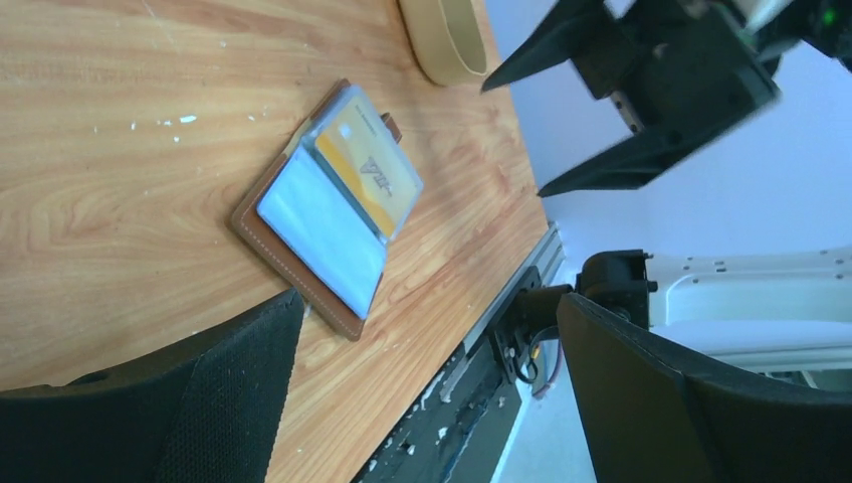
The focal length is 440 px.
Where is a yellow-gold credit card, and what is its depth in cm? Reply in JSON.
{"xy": [356, 146], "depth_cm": 28.4}
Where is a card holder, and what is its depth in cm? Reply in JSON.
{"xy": [249, 225], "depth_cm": 21.1}
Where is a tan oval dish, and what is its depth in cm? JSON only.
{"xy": [445, 35], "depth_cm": 39.8}
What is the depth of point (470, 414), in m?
0.382
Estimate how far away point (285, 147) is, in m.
0.253
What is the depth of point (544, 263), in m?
0.677
